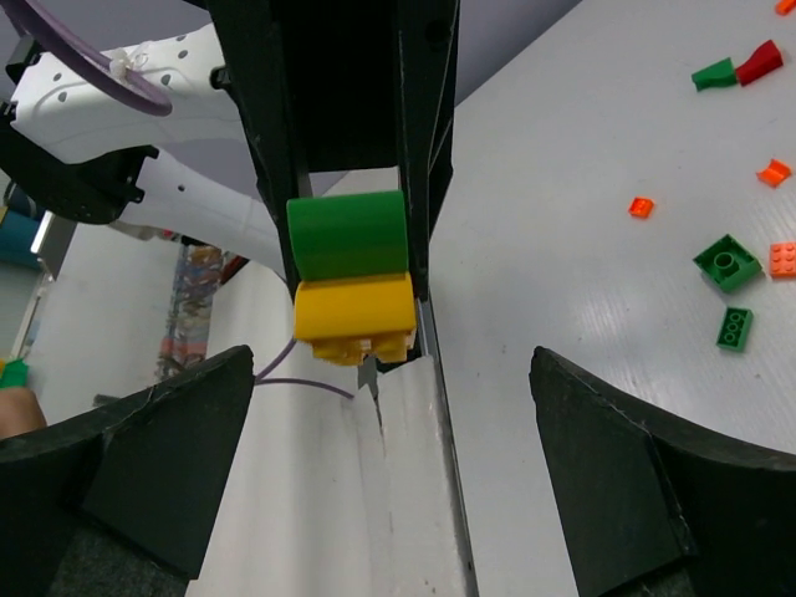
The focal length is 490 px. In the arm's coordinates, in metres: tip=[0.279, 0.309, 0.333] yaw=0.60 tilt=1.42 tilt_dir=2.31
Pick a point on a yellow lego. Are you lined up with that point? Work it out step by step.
Yellow lego: at (352, 317)
Where the gripper would land if lowered vertically: (390, 356)
Gap right in the picture ≈ 0.009 m, ignoring height (the point only appears left of the landing spot because of the viewpoint)
Gap up in the picture ≈ 0.001 m
Picture right, in the arm's axes = (cos(yaw), sin(yaw)) = (cos(0.60), sin(0.60)) = (0.825, 0.565)
Picture up, in the arm's axes = (-sin(yaw), cos(yaw)) = (-0.565, 0.825)
Move = gap right × picture right + gap up × picture up = 0.009 × (0.825, 0.565) + 0.001 × (-0.565, 0.825) = (0.007, 0.006) m
Target = tip + move = (0.279, 0.309) + (0.007, 0.006) = (0.286, 0.315) m
Length of the move = √(0.007² + 0.006²) = 0.009 m
Lined up (within 0.02 m)? 0.009 < 0.02, so yes
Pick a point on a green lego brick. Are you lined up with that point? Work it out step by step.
Green lego brick: at (725, 261)
Where the gripper would land if lowered vertically: (390, 356)
Gap right in the picture ≈ 0.059 m
Gap up in the picture ≈ 0.150 m
Picture right, in the arm's axes = (cos(yaw), sin(yaw)) = (cos(0.60), sin(0.60)) = (0.825, 0.565)
Picture up, in the arm's axes = (-sin(yaw), cos(yaw)) = (-0.565, 0.825)
Move = gap right × picture right + gap up × picture up = 0.059 × (0.825, 0.565) + 0.150 × (-0.565, 0.825) = (-0.036, 0.157) m
Target = tip + move = (0.279, 0.309) + (-0.036, 0.157) = (0.243, 0.466) m
Length of the move = √((-0.036)² + 0.157²) = 0.161 m
Lined up (within 0.02 m)? 0.161 ≥ 0.02, so no
